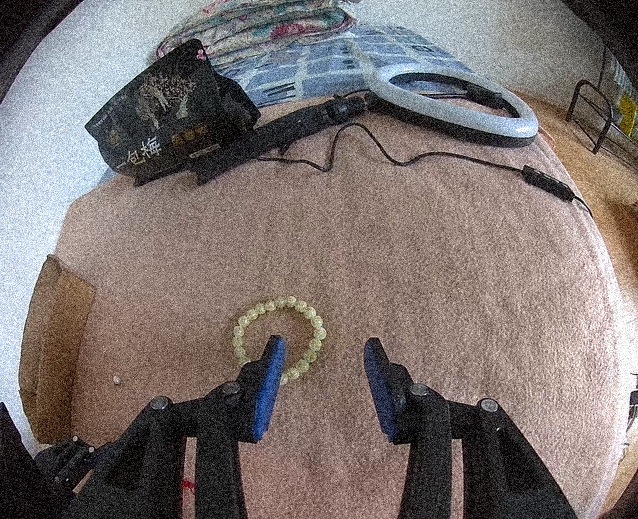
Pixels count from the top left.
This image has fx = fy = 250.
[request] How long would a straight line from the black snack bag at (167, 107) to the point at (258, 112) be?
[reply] 119 mm
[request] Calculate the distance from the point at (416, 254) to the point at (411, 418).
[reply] Roughly 117 mm in a straight line.
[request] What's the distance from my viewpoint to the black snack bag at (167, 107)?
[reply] It's roughly 184 mm from the lens.
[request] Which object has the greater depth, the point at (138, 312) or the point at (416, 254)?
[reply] The point at (138, 312) sits farther back.
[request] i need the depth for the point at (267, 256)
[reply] Maybe 181 mm.
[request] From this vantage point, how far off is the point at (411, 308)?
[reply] It's roughly 144 mm from the lens.
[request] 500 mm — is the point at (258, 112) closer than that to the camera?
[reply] Yes
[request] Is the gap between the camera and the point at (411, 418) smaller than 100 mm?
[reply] Yes
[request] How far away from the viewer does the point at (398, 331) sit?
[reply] 140 mm or so.
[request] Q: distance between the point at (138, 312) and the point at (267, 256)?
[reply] roughly 144 mm
